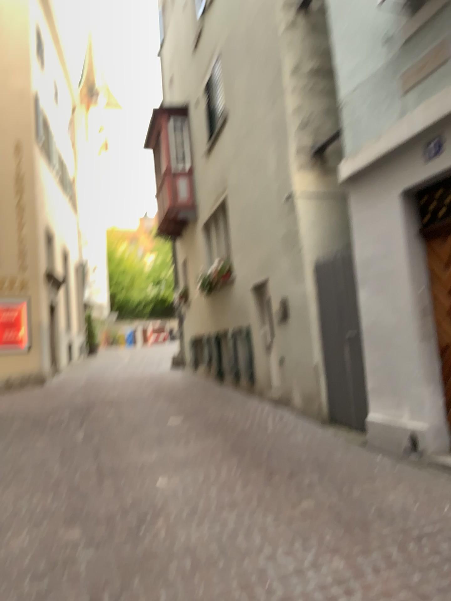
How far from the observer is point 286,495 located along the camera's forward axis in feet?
12.8

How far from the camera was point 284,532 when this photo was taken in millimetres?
3250

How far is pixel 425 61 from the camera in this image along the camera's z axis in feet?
13.8

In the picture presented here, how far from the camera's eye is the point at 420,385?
445 cm

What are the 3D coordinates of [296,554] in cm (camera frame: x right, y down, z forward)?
(41, 149, 296)

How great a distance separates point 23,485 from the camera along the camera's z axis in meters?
4.50

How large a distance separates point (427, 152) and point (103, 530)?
3.89 metres

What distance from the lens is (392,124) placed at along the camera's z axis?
14.9ft

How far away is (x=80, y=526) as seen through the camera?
363cm

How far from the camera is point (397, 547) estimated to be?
9.64 feet

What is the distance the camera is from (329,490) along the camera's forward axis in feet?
12.8

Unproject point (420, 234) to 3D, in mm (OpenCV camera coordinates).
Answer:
(1743, -575, 4555)

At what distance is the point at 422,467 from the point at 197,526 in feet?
6.66

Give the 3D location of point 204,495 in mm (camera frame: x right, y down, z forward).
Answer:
(-176, 1573, 4055)
